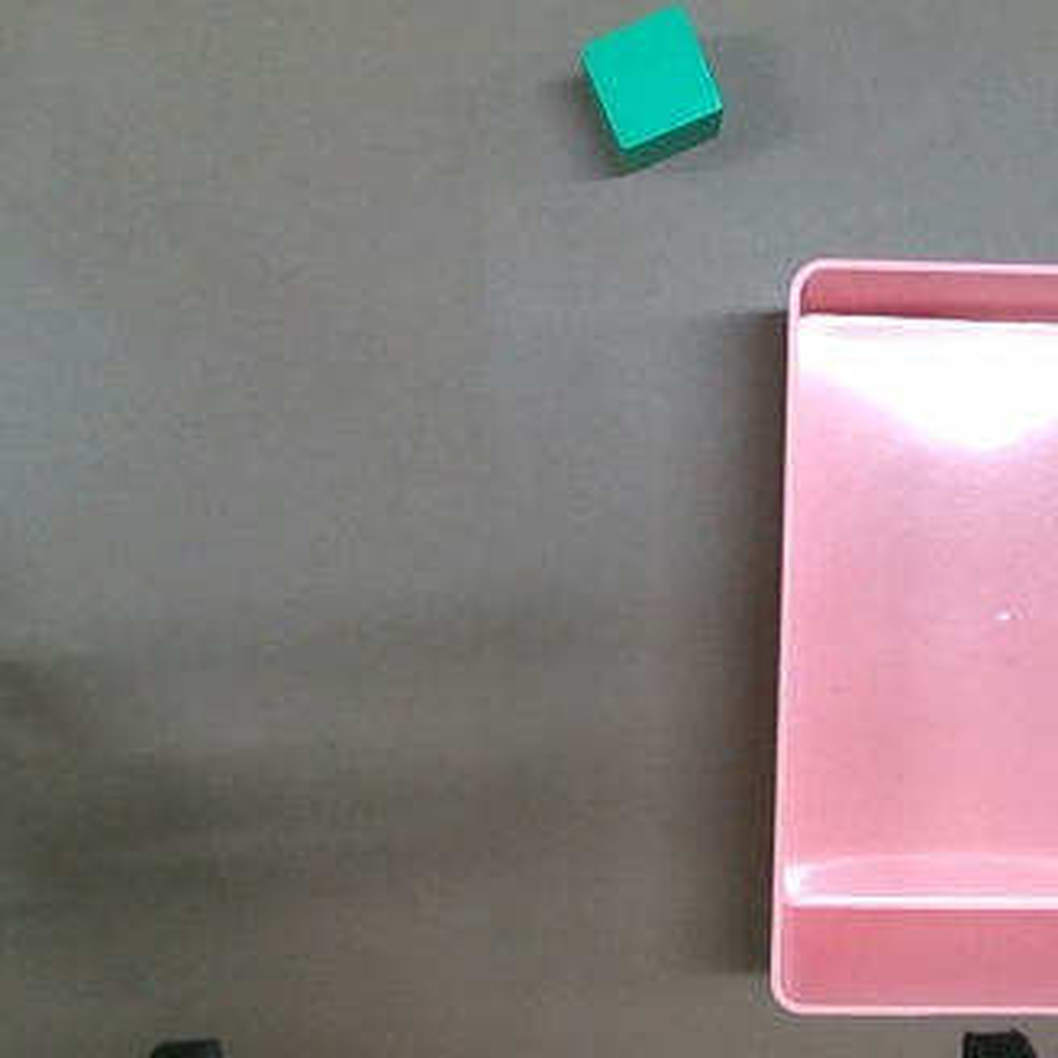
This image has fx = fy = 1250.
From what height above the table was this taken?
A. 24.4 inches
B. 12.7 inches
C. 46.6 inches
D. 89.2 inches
A
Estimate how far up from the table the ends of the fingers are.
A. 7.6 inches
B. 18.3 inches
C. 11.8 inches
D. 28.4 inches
B
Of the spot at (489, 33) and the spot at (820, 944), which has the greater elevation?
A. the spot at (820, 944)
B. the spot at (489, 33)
A
